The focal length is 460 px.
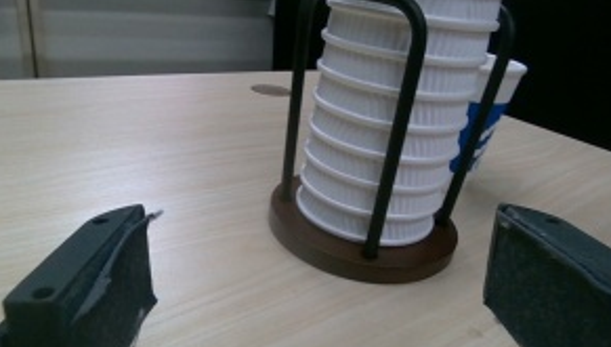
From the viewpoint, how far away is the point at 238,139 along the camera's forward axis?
376 mm

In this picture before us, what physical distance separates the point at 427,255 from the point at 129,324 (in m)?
0.177

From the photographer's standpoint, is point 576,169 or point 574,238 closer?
point 574,238

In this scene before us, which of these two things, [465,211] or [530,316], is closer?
[530,316]

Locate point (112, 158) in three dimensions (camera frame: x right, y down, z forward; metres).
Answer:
(-0.133, -0.010, 0.306)

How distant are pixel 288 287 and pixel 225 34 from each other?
5.680 feet

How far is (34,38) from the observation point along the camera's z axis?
1.396m

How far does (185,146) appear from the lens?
0.347 m

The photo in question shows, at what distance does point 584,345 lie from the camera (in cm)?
7.3

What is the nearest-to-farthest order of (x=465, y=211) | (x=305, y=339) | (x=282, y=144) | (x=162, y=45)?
(x=305, y=339), (x=465, y=211), (x=282, y=144), (x=162, y=45)

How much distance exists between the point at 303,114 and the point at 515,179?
0.667ft

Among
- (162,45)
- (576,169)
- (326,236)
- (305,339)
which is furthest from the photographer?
(162,45)

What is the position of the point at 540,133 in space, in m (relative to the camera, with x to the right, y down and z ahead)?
(0.266, -0.045, 0.540)

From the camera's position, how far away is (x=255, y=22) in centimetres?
187.3

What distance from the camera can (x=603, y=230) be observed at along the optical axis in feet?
1.054

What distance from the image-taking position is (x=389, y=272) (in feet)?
0.721

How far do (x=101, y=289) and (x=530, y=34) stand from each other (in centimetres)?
80.9

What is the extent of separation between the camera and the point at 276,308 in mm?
194

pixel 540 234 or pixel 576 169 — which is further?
pixel 576 169

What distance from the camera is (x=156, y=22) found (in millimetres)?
1617

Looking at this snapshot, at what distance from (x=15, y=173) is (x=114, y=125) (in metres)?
0.107

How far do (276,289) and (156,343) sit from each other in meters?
0.060

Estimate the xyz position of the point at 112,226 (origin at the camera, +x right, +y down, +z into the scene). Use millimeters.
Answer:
(-37, 10, 84)
